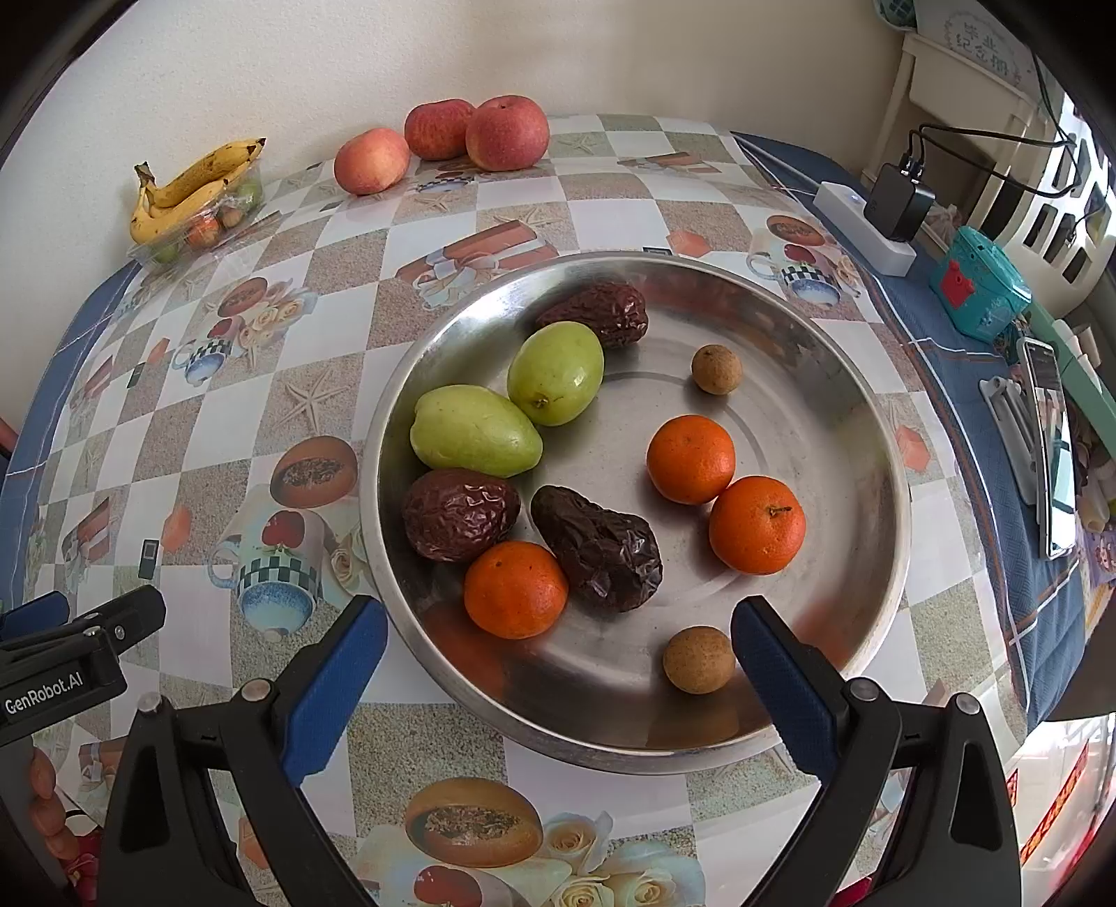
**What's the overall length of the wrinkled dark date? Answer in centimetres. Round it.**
5 centimetres

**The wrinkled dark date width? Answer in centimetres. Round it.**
3 centimetres

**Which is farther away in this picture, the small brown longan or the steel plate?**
The steel plate

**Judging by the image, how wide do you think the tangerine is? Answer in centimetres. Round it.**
3 centimetres

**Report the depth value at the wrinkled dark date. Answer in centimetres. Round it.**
13 centimetres

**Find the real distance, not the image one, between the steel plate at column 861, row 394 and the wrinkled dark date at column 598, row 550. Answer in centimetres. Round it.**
15 centimetres

